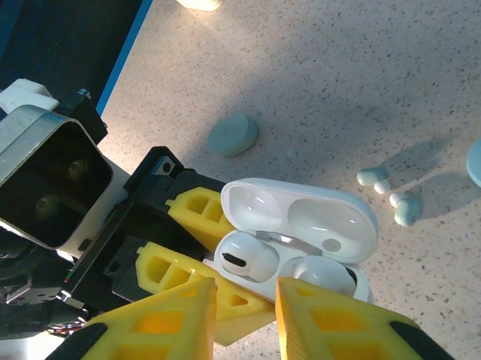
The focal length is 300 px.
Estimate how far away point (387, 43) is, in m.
0.265
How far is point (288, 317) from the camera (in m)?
0.073
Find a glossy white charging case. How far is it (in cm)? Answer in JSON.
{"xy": [326, 223], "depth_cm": 9.2}
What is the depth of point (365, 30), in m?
0.281
